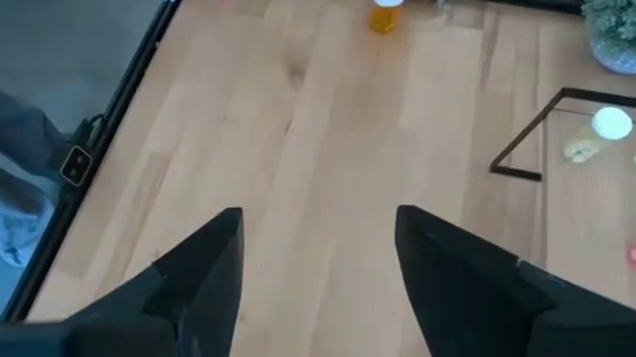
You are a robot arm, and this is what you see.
Out of the spot at (190, 252) and the spot at (45, 101), closest to the camera is the spot at (190, 252).
The range from the camera to the spot at (123, 356) is four centimetres.
Checking the spot at (39, 0) against the spot at (80, 194), the one with less depth is the spot at (80, 194).
